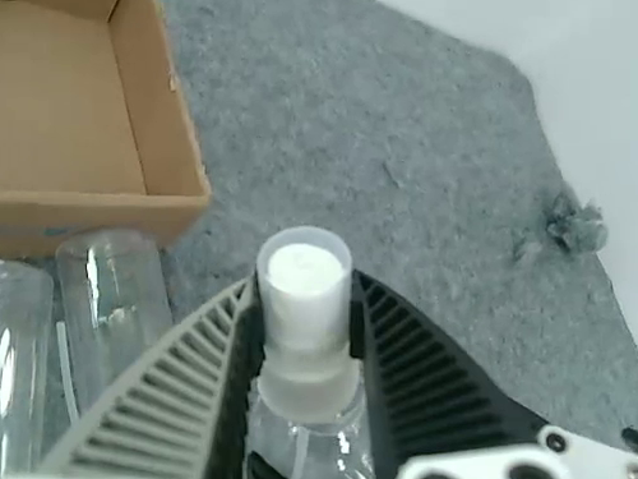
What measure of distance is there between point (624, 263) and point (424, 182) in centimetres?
31.7

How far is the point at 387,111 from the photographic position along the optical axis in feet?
2.006

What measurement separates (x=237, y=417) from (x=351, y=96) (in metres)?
0.519

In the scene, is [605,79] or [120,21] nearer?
[120,21]

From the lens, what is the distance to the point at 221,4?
1.717 ft

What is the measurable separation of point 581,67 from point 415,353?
2.749ft

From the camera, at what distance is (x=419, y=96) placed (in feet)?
2.142

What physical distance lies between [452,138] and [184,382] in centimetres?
60.9

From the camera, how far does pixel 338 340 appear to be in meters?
0.132

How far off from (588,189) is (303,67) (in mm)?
456

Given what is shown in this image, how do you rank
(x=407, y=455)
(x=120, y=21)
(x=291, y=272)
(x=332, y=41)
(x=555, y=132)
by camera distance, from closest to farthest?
1. (x=407, y=455)
2. (x=291, y=272)
3. (x=120, y=21)
4. (x=332, y=41)
5. (x=555, y=132)

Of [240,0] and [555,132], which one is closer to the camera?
[240,0]

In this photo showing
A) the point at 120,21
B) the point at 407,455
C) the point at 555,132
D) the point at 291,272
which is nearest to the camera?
the point at 407,455

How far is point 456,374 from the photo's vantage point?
97 mm

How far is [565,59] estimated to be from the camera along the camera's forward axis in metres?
0.831

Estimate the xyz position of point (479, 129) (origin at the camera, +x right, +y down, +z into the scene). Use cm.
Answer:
(19.6, -13.4, 70.2)

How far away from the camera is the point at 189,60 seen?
1.575 feet

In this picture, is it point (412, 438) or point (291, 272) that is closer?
point (412, 438)

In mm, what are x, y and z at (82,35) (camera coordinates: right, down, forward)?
(-168, -145, 417)

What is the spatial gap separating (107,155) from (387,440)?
13.83 inches

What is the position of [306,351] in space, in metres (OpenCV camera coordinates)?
(-0.003, 0.025, 0.130)

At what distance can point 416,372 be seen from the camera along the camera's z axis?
0.327 ft

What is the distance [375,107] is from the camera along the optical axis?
0.602 m
